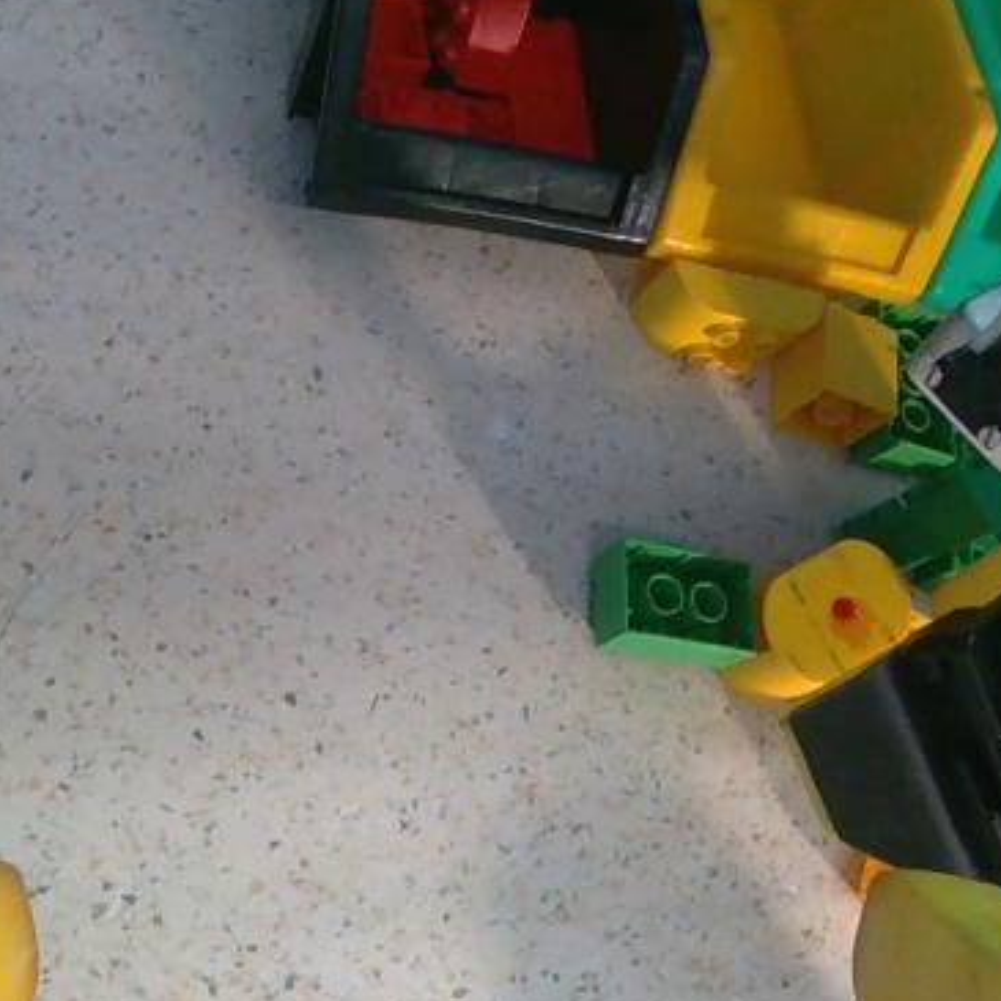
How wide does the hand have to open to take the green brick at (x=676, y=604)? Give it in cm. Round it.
4 centimetres
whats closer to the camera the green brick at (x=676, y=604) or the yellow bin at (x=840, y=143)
Pretty sure it's the green brick.
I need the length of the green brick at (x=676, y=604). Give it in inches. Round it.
I make the green brick at (x=676, y=604) about 2 inches.
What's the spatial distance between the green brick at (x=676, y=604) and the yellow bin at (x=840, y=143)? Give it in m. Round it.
The distance is about 0.23 metres.
